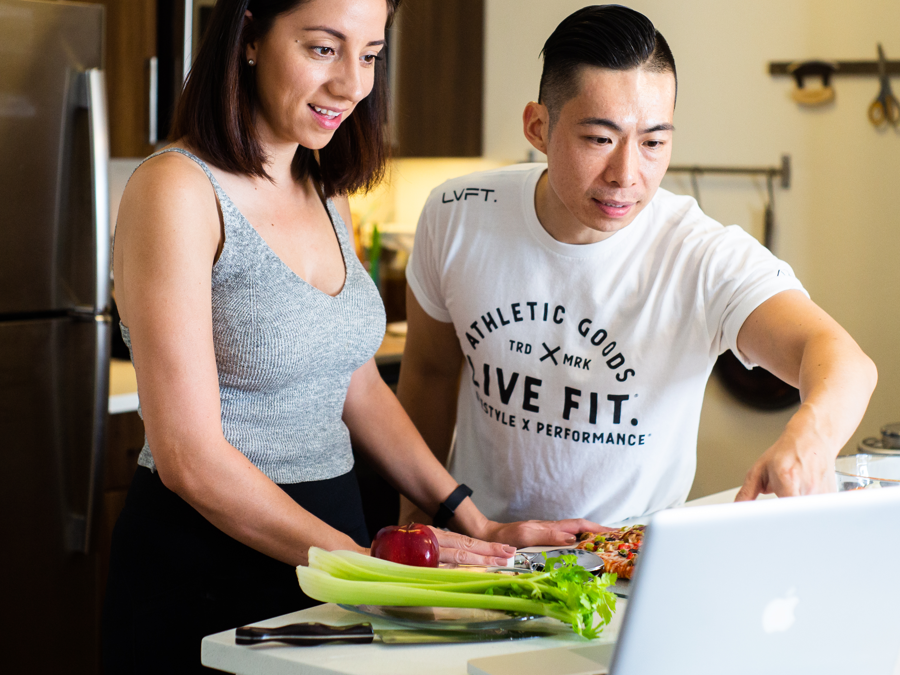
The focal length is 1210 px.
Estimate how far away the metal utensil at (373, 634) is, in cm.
109.7
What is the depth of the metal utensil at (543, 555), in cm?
128.4
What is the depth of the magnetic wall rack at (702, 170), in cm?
346.5
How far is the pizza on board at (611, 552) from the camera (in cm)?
133.3
